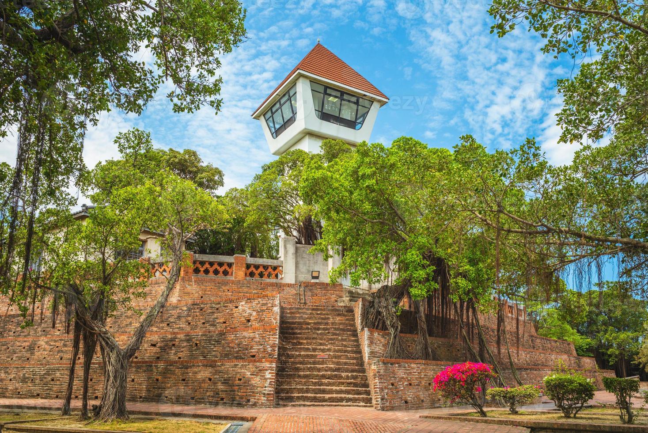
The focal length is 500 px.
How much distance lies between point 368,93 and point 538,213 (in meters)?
21.5

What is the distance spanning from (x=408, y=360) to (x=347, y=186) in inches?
200

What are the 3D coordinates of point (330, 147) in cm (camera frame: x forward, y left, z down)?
(2412, -32, -336)

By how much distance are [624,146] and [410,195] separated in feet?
20.1

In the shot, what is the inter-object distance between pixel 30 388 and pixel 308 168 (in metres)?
11.9

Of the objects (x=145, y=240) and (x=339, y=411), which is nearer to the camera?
(x=339, y=411)

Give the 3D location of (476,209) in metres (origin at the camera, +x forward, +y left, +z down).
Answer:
(8.20, -2.52, -0.11)

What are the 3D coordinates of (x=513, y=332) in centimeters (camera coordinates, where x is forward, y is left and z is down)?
(2262, -864, 529)

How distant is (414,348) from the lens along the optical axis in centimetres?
1388

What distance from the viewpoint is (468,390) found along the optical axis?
392 inches

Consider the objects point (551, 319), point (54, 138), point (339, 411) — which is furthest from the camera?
point (551, 319)

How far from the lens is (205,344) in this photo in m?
13.1

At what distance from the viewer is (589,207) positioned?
844cm

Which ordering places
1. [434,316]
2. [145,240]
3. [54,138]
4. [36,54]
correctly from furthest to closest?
[145,240] → [434,316] → [54,138] → [36,54]

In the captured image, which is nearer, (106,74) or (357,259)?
(106,74)

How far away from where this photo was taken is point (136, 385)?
12.6 meters

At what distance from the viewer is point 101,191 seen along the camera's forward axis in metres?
12.9

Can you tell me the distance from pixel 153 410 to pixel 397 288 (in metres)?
7.32

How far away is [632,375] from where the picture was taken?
30953mm

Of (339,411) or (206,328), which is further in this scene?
(206,328)

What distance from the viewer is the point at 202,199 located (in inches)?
531

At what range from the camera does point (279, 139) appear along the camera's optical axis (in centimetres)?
2995

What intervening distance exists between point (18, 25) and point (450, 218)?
23.4ft
